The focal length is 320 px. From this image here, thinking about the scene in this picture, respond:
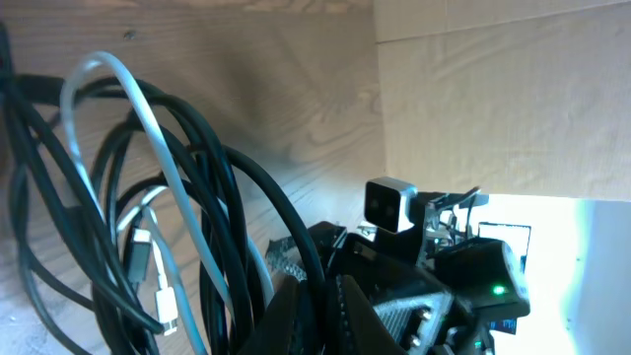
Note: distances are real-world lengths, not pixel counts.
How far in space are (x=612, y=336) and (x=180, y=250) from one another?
4.151 meters

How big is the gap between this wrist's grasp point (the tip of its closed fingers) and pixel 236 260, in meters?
0.025

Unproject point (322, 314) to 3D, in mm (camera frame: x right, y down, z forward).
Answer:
(1, 37, 87)

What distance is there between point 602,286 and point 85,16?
4023mm

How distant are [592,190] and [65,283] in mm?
926

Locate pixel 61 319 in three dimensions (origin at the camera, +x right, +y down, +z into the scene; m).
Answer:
(-0.185, 0.102, 0.229)

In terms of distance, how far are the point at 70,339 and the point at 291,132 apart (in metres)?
0.344

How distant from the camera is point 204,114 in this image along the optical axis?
0.335 metres

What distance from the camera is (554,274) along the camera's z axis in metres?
3.083

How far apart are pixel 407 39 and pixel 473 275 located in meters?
0.637

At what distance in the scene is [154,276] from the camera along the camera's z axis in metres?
0.290

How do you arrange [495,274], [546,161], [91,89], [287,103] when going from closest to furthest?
[91,89], [495,274], [287,103], [546,161]

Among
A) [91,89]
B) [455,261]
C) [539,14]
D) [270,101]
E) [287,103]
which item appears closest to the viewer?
[91,89]

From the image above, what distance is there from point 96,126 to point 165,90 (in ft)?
0.233

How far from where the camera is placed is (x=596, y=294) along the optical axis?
115.82 inches

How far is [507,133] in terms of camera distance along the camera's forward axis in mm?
741

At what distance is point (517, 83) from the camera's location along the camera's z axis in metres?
0.697

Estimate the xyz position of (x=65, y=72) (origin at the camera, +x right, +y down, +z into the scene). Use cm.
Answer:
(-17.8, -7.4, 22.4)

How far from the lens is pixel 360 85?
2.375 ft

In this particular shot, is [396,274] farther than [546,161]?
No

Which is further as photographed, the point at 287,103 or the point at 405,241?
the point at 287,103

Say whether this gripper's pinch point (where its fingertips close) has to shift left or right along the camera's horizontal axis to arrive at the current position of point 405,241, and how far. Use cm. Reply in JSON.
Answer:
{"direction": "right", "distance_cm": 7.9}

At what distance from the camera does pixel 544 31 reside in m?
0.644

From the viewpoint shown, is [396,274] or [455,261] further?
[455,261]

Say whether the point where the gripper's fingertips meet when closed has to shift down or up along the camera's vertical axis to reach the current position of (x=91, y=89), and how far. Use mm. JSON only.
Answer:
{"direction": "up", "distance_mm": 100}

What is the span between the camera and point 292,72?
18.75 inches

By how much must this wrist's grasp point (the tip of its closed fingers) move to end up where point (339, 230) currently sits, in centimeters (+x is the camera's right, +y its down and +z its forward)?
(2.3, 1.9, 23.0)
